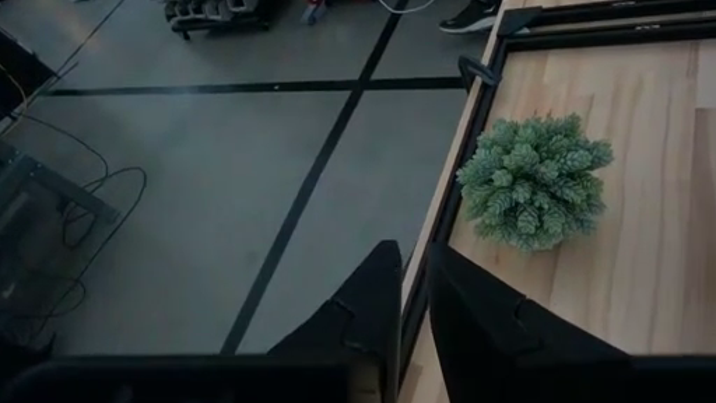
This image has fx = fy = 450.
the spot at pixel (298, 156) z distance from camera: 2.14 m
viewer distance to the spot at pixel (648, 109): 0.54 m
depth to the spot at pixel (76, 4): 5.05 m
